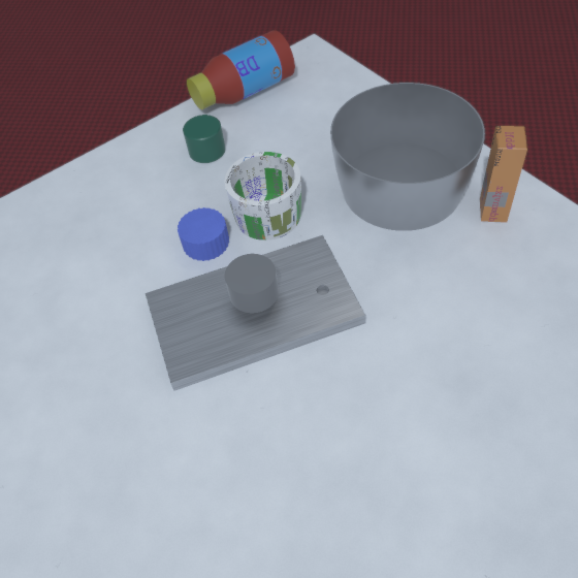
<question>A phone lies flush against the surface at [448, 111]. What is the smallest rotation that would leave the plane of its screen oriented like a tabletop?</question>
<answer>84°</answer>
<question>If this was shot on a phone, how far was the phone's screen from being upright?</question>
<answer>53°</answer>
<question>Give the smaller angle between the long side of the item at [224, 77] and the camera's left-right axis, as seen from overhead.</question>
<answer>34°</answer>
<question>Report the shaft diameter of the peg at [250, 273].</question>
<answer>1.4 in</answer>
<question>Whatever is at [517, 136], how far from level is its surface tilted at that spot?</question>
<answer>0°</answer>
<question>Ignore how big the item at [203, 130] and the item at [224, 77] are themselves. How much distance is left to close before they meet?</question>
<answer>0.9 in</answer>
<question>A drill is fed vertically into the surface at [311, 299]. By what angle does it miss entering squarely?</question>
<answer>0°</answer>
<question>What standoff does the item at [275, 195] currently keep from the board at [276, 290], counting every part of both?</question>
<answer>0.7 in</answer>
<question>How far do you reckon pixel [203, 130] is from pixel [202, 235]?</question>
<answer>4.5 in</answer>
